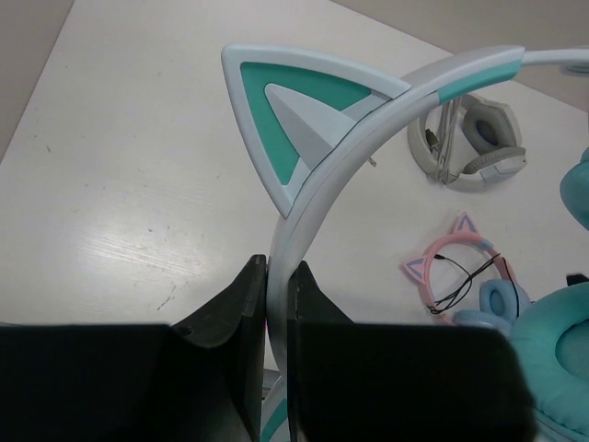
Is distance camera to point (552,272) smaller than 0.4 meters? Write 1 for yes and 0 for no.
0
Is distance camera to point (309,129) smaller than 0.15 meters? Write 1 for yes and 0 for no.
1
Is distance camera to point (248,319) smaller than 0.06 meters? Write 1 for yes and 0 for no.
0
